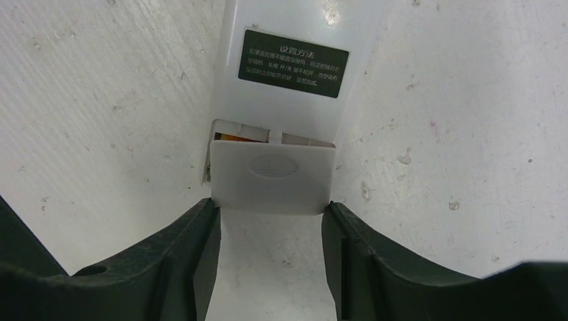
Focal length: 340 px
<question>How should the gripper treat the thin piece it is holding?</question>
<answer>It should hold the piece by its edges with gentle, even pressure to avoid bending or cracking it.</answer>
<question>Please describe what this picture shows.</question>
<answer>Two dark gripper fingers hold a thin, pale cover beside the open compartment of a white device with a dark printed label, on a light speckled surface.</answer>
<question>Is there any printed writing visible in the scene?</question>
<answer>Yes, there is.</answer>
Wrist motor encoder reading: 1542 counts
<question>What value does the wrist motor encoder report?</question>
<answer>1542 counts</answer>
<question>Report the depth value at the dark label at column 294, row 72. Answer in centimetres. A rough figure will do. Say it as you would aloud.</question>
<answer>Twelve centimetres.</answer>
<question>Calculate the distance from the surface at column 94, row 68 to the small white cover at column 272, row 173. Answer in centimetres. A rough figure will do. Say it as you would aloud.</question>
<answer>Eight centimetres.</answer>
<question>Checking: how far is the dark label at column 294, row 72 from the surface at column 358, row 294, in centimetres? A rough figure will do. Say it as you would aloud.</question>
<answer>Eight centimetres.</answer>
